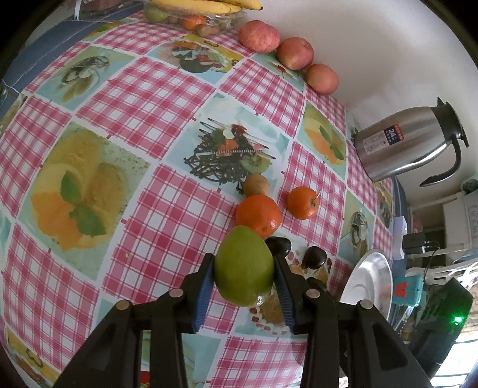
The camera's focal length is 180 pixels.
### Using a depth slice that isolates whichever of the green pear-shaped fruit at (x=244, y=261) and the kettle is nearer, would the slice exclude the kettle?
a) no
b) yes
b

### In the camera's view, should the gripper head left or right to get from the green pear-shaped fruit at (x=244, y=261) to the kettle?
a) right
b) left
a

### Does nudging the kettle on its left side, as the camera sees it, move it farther or closer, relative to the green pear-shaped fruit at (x=244, y=261)?
a) farther
b) closer
a

### Sorting the kettle and the green pear-shaped fruit at (x=244, y=261) by pixel row counted from the top, smallest first, which ends up first in the list: the kettle or the green pear-shaped fruit at (x=244, y=261)?
a) the green pear-shaped fruit
b) the kettle
b

